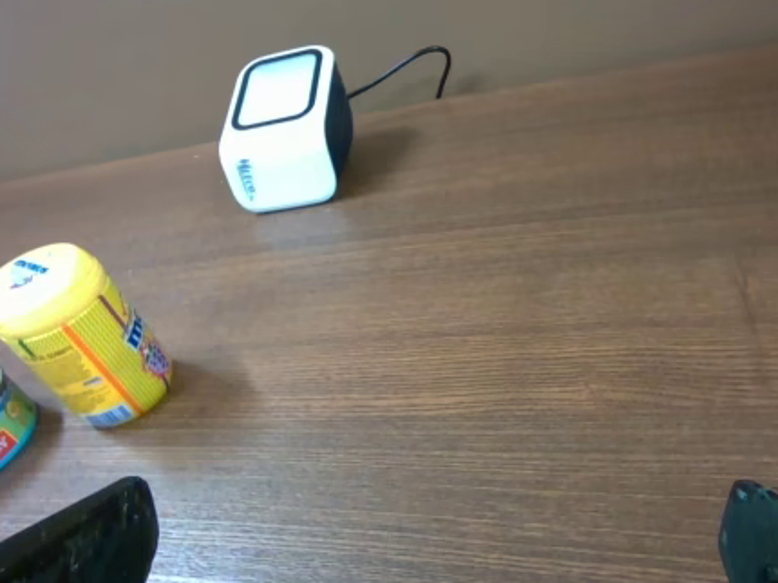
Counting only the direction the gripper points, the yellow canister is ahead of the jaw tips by 0.17 m.
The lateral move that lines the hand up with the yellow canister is 0.18 m to the left.
